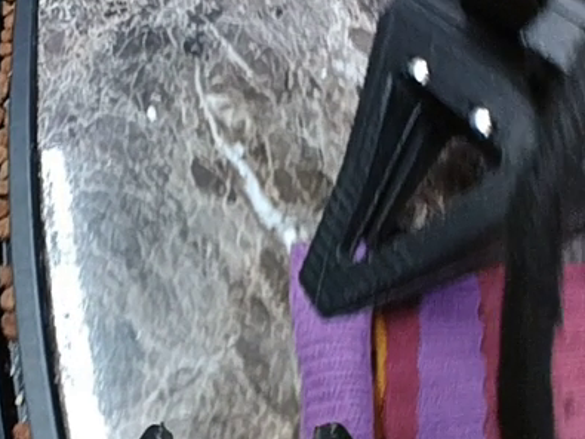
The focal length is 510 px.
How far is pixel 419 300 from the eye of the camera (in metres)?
0.142

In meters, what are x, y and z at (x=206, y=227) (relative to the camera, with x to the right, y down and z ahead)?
(-0.026, 0.003, 0.152)

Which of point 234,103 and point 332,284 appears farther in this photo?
point 234,103

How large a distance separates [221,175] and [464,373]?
0.095 m

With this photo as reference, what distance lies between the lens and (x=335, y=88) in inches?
7.00

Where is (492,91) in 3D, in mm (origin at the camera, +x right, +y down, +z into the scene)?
(42, -26, 98)

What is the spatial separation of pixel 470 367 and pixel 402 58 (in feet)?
0.284

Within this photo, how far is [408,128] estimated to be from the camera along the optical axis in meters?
0.128

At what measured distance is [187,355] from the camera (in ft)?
0.451

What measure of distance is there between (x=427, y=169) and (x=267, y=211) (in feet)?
0.165

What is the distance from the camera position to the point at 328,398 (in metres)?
0.127

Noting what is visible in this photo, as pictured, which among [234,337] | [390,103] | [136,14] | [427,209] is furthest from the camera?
[136,14]

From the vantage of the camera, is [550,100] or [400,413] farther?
[400,413]

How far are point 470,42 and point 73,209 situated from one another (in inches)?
4.86

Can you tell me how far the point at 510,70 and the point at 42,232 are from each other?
138 millimetres

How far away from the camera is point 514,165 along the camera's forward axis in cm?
9.3

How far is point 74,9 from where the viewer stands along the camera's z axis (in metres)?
0.182

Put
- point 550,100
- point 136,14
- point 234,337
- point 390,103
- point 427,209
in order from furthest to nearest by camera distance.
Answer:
point 136,14, point 427,209, point 234,337, point 390,103, point 550,100

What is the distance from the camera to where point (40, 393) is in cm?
12.7

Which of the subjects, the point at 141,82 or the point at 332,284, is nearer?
the point at 332,284

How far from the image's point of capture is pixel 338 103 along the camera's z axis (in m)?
0.175

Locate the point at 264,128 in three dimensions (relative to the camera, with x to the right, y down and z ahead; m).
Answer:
(-0.009, -0.030, 0.168)
